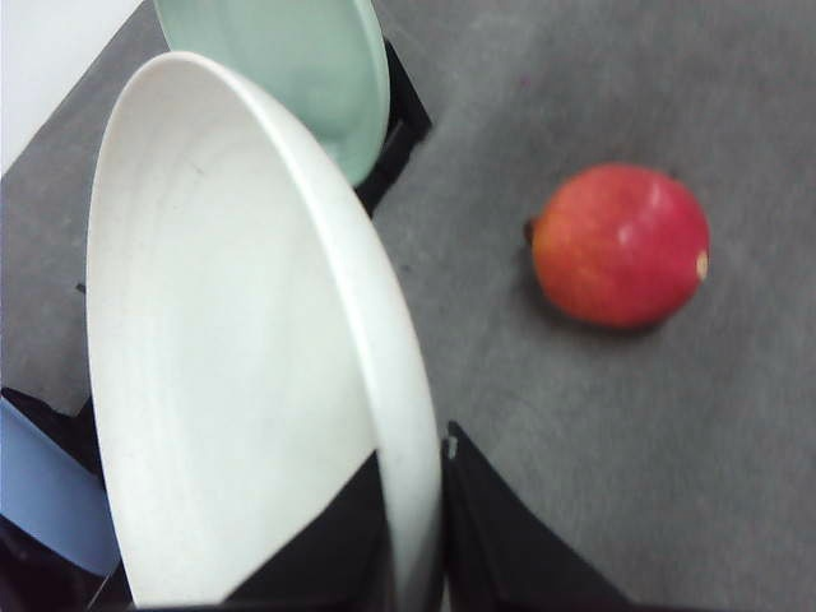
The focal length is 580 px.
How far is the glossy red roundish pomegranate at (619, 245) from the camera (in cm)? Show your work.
Physical span ≈ 7.9 cm
Edges: (619, 163), (619, 328)
Apparent span = 328 - 163 = 165 px
Depth = focal length × physical span / apparent span = 580 × 7.9 / 165 = 27.8 cm
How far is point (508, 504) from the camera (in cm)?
9.4
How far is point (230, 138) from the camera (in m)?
0.16
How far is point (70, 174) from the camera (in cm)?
58.7
